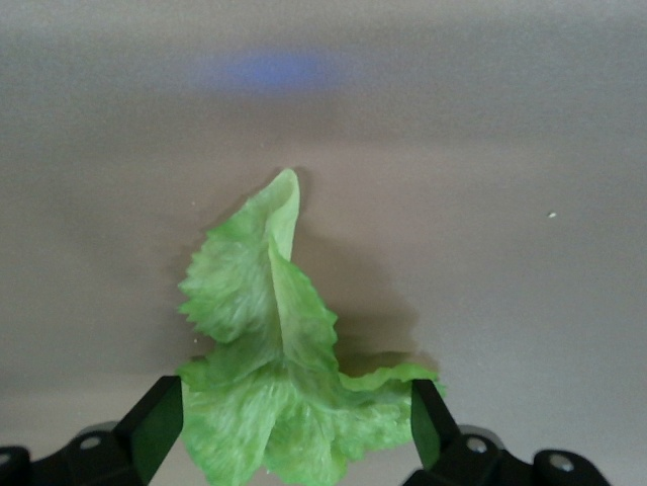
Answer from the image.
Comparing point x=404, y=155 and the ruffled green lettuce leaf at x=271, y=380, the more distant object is the ruffled green lettuce leaf at x=271, y=380.
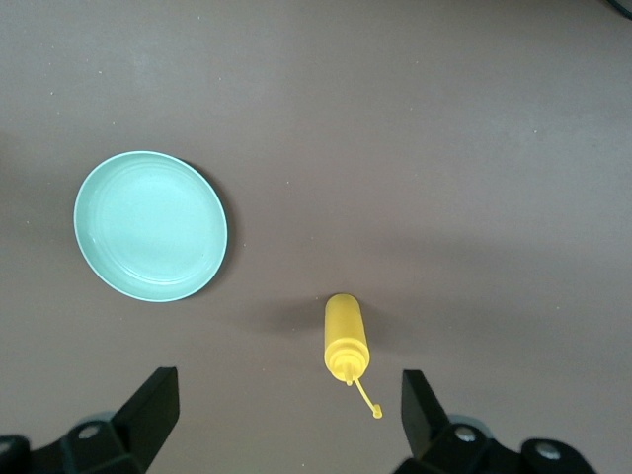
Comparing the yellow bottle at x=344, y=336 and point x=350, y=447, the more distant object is point x=350, y=447.
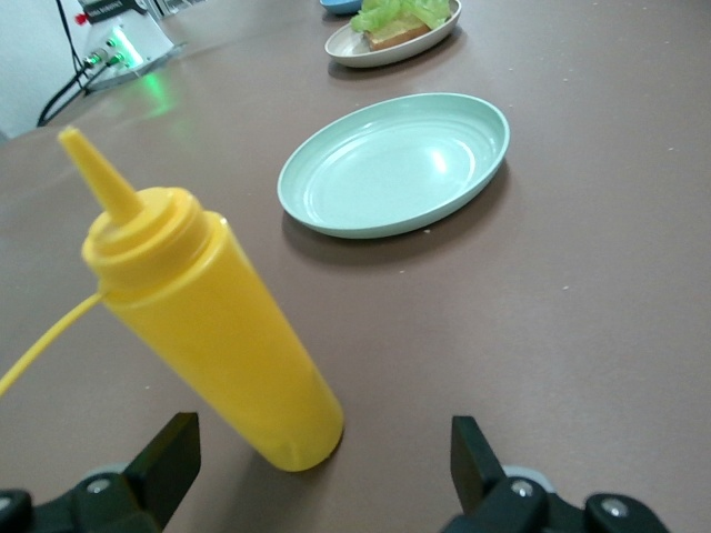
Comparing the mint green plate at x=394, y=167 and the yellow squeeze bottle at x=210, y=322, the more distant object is the mint green plate.
